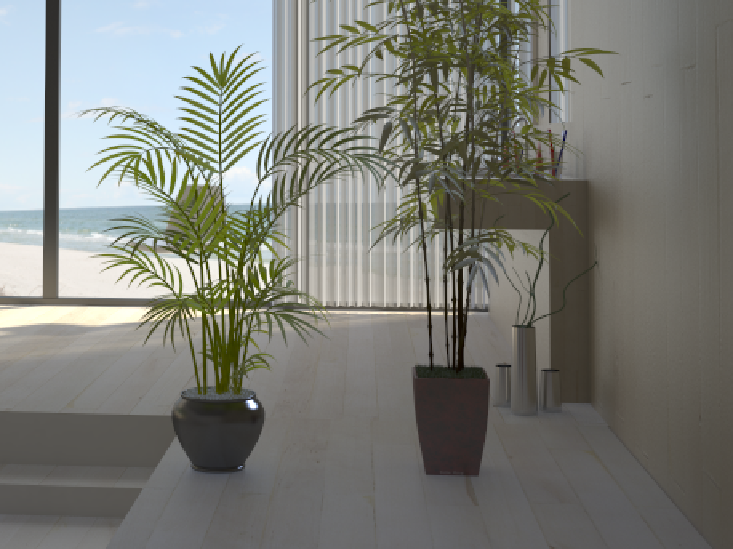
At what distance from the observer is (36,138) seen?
17499 millimetres

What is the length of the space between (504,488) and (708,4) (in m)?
1.39

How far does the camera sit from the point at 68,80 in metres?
17.5

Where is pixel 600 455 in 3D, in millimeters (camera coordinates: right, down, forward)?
(670, 512, 4325)

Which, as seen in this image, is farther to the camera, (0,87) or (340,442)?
(0,87)

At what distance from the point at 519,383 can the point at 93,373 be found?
5.54ft

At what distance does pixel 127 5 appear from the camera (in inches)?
692

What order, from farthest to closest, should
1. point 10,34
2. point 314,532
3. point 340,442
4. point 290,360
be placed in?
point 10,34
point 290,360
point 340,442
point 314,532

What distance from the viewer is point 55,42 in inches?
299

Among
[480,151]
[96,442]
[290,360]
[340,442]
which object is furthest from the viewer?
[480,151]

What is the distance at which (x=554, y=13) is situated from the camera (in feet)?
19.2

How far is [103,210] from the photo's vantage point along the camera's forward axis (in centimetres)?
1778

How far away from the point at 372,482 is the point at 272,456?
39cm

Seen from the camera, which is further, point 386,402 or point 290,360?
point 290,360

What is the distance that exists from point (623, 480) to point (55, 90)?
4.58 metres

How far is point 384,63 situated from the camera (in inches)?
296

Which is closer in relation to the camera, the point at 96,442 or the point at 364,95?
the point at 96,442

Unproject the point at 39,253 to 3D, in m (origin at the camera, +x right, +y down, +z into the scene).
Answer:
(-4.10, -0.24, 17.64)

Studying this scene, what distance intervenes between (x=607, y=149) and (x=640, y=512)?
1.38 m

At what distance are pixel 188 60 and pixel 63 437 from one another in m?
13.5

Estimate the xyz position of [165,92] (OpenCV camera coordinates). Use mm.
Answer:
(-2539, -2292, 17751)

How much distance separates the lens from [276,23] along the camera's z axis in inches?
295

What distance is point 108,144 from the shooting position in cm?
1771
